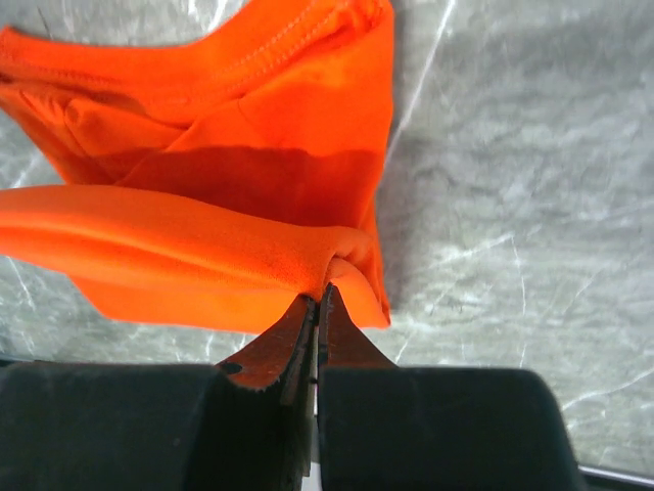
**Which is the more distant of pixel (580, 255) and pixel (564, 85)?
1. pixel (580, 255)
2. pixel (564, 85)**
1.

**Which is the more distant of pixel (454, 143) and pixel (549, 86)?
1. pixel (549, 86)
2. pixel (454, 143)**
2.

**Which is the more distant of pixel (577, 54) and pixel (197, 181)?
1. pixel (197, 181)
2. pixel (577, 54)**
1.

